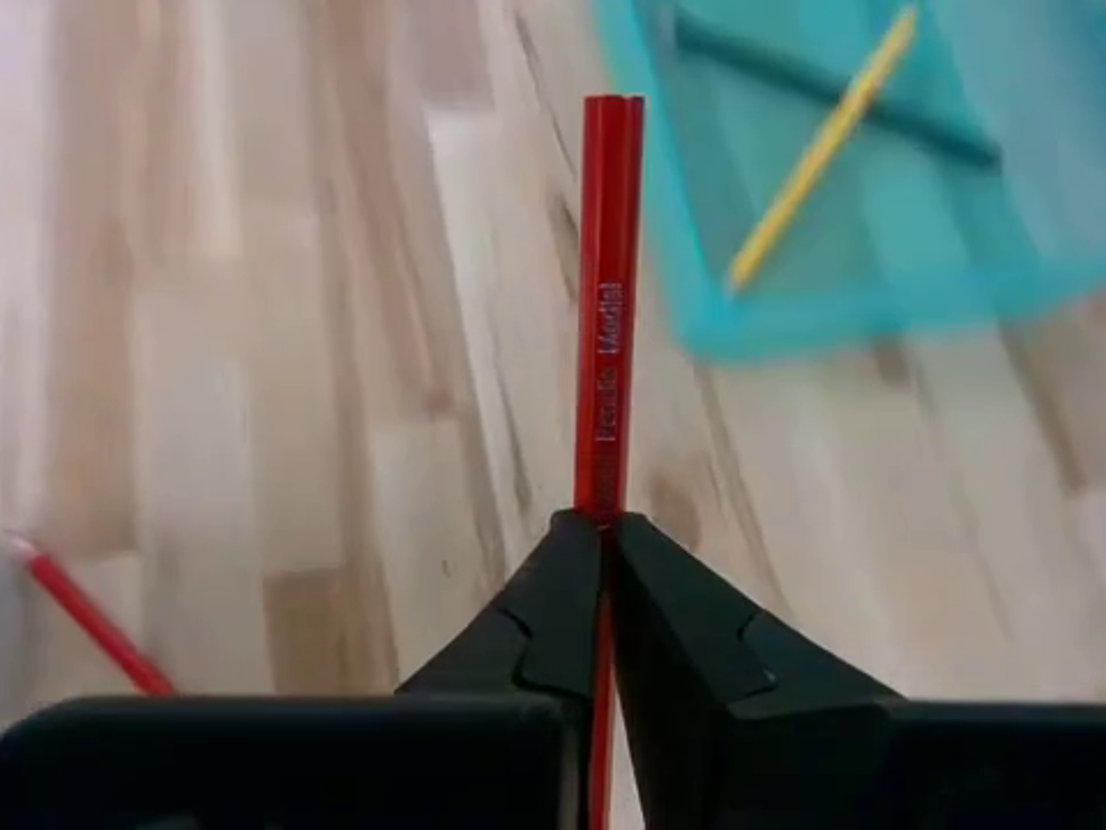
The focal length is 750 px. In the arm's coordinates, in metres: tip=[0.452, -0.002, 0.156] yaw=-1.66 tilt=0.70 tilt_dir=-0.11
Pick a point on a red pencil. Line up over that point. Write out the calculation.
Red pencil: at (607, 300)
Going straight down, the gripper lands at: (569, 634)
Offset right in the image ≈ -0.002 m
Offset up in the image ≈ 0.028 m
Image right, in the arm's axes = (cos(yaw), sin(yaw)) = (cos(-1.66), sin(-1.66)) = (-0.089, -0.996)
Image up, in the arm's axes = (-sin(yaw), cos(yaw)) = (0.996, -0.089)
Move = offset right · image right + offset up · image up = -0.002 · (-0.089, -0.996) + 0.028 · (0.996, -0.089) = (0.028, -0.001) m
Target = tip + move = (0.452, -0.002) + (0.028, -0.001) = (0.480, -0.003) m
Length of the move = √(0.028² + (-0.001)²) = 0.028 m
Lined up to begin with (within 0.02 m)? 0.028 ≥ 0.02, so no
